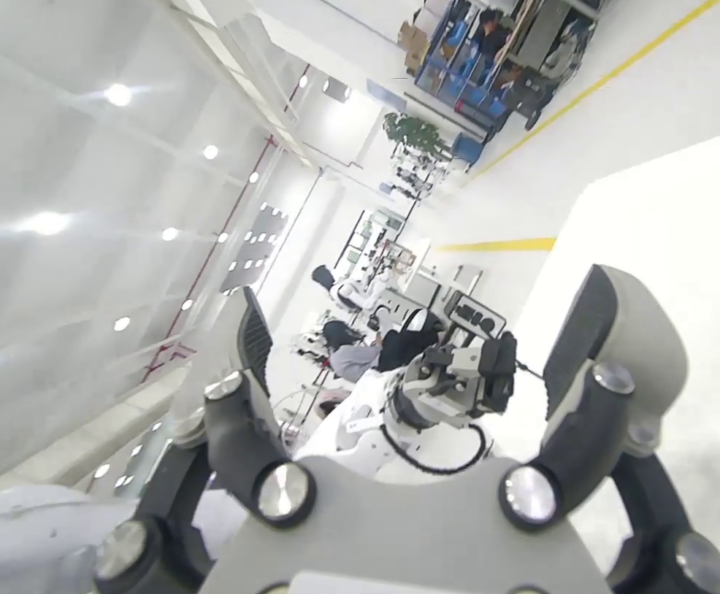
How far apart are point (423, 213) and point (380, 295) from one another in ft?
12.79

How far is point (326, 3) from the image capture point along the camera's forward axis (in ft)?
13.48

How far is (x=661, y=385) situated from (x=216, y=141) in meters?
7.28

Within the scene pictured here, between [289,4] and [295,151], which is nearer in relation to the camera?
[289,4]

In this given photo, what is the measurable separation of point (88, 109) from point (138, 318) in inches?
138.71

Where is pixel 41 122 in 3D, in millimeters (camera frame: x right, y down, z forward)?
(-3384, -1932, 3959)

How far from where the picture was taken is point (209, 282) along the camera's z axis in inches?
299.77

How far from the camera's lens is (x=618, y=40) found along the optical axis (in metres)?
2.16

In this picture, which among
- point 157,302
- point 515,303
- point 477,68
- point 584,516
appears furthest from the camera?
point 157,302

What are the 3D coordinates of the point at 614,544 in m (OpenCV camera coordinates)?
(0.275, 0.264, 0.338)

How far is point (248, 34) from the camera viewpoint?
16.307ft

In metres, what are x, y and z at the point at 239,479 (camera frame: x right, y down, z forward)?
(-0.022, 0.034, 0.071)

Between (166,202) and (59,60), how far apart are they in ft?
7.41

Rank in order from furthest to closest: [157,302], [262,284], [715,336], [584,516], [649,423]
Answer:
[262,284] > [157,302] > [584,516] > [715,336] > [649,423]

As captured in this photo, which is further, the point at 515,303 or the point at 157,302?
the point at 157,302

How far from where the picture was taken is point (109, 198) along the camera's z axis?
500.1 centimetres

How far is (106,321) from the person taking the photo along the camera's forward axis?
595.1 centimetres

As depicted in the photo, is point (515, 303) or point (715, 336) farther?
point (515, 303)

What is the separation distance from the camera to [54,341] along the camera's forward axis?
5.35 metres

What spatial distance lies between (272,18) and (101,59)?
2.07 meters

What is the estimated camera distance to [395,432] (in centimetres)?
36.4

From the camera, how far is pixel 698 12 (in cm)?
141.4

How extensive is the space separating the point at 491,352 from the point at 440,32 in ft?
16.21
